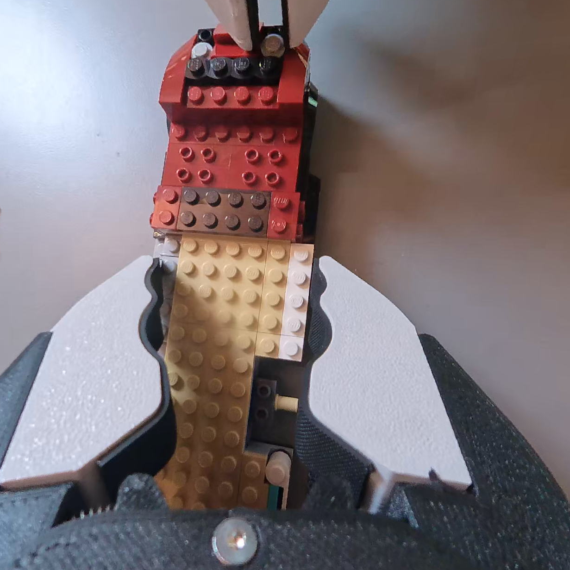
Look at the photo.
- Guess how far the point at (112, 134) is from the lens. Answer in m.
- 0.163 m
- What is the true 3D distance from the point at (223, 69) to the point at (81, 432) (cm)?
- 11.3 cm
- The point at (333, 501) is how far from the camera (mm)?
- 59 mm
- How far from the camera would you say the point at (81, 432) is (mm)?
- 63 mm
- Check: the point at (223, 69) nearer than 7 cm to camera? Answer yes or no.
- no
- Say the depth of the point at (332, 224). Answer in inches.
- 6.0 in
